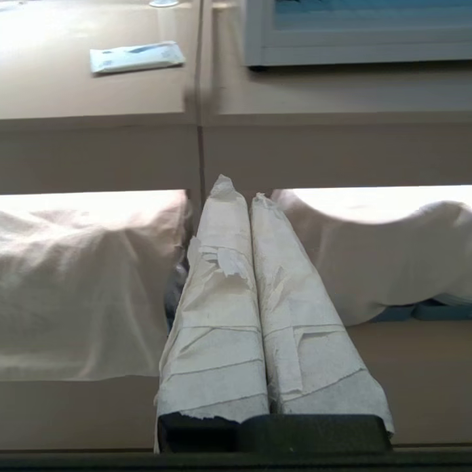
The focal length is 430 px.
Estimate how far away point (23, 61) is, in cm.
57.9
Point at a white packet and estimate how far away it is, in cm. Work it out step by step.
Pixel: (149, 56)
Endpoints: (91, 62), (180, 52)
Span in the image = √((180 - 91)² + (62 - 52)²) = 90 px
Real span ≈ 11.7 cm
Depth = focal length · real span / span in the image = 430 · 11.7 / 90 = 55.9 cm
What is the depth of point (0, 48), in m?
0.631
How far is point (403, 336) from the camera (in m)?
0.806
